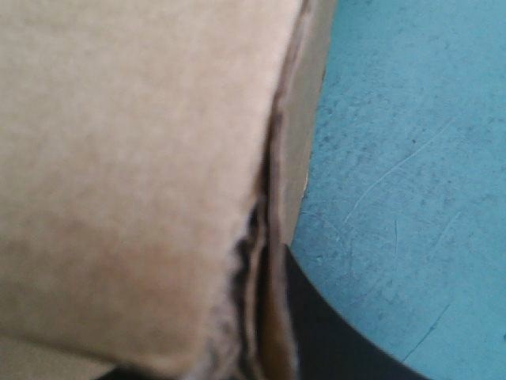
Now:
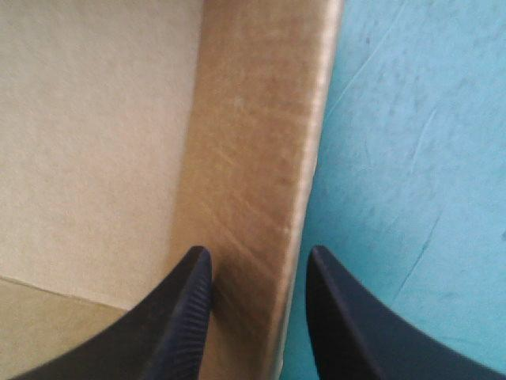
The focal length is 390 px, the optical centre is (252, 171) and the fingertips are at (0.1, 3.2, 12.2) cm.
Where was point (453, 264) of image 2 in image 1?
[455, 352]
